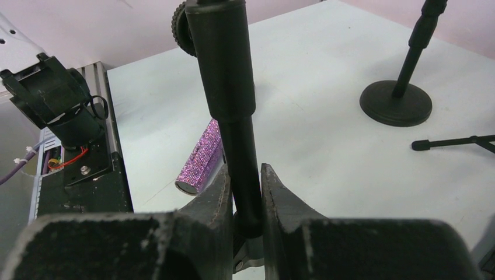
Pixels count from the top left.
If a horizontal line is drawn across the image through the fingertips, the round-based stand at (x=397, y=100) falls above it.
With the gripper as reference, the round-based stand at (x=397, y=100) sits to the right.
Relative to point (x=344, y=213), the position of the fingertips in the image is higher.
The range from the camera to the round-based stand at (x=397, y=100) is 42 centimetres.
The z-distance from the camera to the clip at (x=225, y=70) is 8 centimetres.
